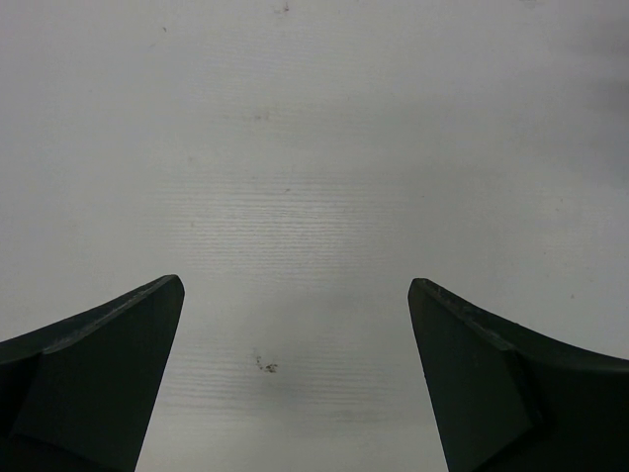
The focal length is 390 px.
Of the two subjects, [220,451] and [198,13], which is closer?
[220,451]

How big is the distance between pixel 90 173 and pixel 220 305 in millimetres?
137

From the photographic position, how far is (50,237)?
0.909ft

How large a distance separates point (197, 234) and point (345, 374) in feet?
0.488

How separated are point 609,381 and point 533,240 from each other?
0.905ft

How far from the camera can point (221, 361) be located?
27.5 cm

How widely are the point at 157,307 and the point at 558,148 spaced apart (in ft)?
1.030

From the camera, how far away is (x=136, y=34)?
0.295m

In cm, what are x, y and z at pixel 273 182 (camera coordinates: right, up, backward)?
(-3.1, 4.0, -28.9)

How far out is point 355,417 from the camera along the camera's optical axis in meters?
0.275

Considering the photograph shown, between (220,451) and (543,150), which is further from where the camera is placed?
(543,150)

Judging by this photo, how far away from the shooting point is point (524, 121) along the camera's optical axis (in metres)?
0.304

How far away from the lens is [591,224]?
298 millimetres

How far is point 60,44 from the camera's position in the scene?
29.1 cm

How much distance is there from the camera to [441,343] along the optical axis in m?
0.115

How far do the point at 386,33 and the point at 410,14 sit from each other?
2.6 cm

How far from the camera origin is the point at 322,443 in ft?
0.894

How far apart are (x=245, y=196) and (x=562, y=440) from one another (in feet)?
0.821

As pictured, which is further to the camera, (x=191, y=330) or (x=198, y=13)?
(x=198, y=13)

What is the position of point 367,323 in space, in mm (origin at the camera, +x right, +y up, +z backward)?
(39, -64, -282)

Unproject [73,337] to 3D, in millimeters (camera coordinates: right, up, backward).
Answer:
(-54, -23, -84)
